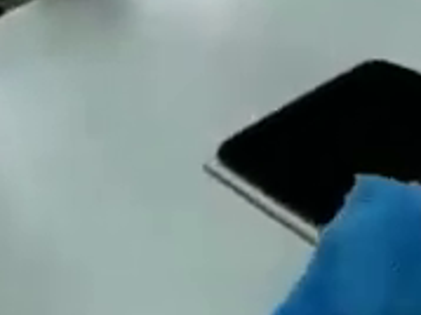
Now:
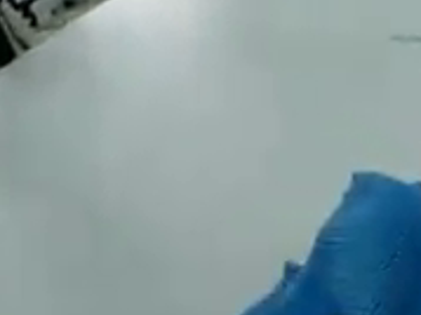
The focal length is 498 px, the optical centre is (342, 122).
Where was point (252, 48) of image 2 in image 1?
out of view
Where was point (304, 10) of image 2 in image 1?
out of view
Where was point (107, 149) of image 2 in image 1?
[243, 13]
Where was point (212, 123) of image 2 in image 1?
[312, 11]
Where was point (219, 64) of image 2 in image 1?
out of view
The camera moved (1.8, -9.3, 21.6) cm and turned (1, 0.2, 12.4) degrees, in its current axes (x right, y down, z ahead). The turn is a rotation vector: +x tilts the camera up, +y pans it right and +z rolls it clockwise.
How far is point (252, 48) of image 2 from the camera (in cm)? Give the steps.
Same point in image 1: out of view, so can't triangulate
Depth ≈ 34.2 cm
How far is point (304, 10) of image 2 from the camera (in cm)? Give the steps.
Same point in image 1: out of view, so can't triangulate
Depth ≈ 38.7 cm
